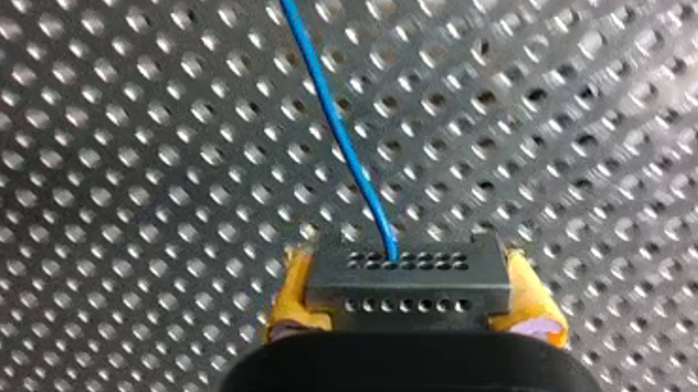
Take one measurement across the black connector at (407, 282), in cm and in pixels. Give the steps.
Real span ≈ 4.0 cm
Opposite edges: (306, 281), (508, 283)
Span in the image = √((508 - 306)² + (283 - 281)²) = 202 px
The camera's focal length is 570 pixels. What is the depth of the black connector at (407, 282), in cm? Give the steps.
Distance from the camera = focal length × real span / span in the image = 570 × 4.0 / 202 = 11.3 cm
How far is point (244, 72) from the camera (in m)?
0.238
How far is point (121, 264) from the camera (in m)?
0.288
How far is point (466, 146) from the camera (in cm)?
23.9
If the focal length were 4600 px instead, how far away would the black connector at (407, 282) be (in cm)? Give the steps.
Distance from the camera = focal length × real span / span in the image = 4600 × 4.0 / 202 = 91.1 cm
